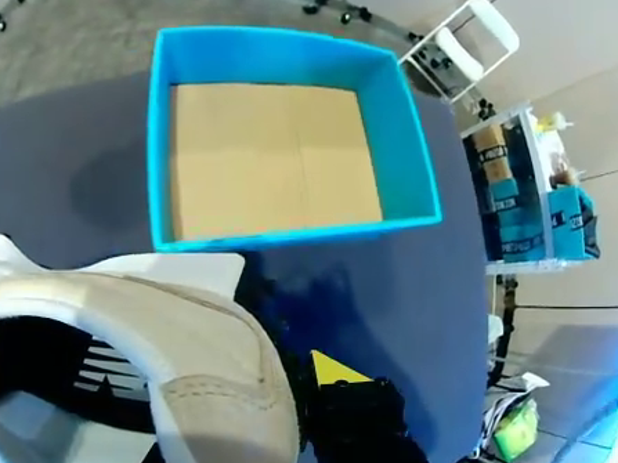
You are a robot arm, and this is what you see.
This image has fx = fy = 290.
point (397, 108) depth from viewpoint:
0.440 m.
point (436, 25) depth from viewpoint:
1.622 m.
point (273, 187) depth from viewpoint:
0.451 m.
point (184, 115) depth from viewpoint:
0.411 m.
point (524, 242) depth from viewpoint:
1.143 m.
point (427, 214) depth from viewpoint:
0.412 m.
